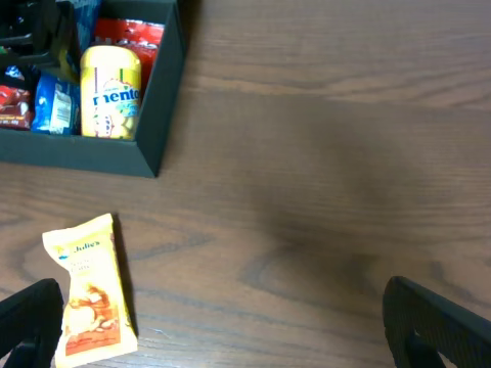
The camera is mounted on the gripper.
Looking at this frame, how far are the fingertips from the yellow packet at (96, 337) in cm?
Answer: 23.1 centimeters
How far forward, along the gripper's axis, is the blue packet at (55, 121) from the tips of the jaws in cm?
Answer: 24.2 centimeters
Lateral offset, tool tip to the blue packet at (55, 121) in cm?
Answer: 15.9 centimeters to the left
